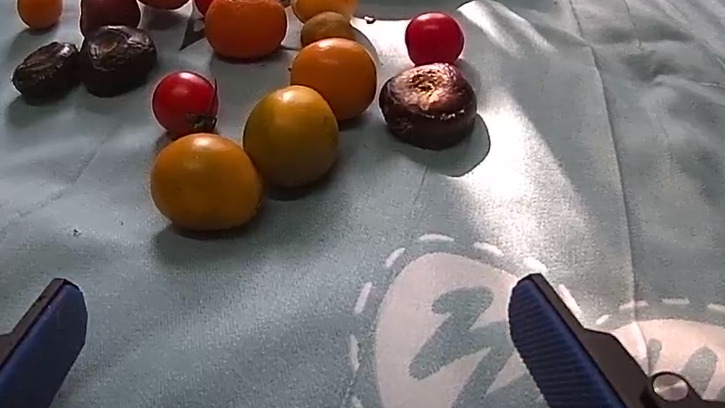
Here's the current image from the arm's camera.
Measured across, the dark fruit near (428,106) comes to 4.1 cm.
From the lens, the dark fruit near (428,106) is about 21.1 cm away.
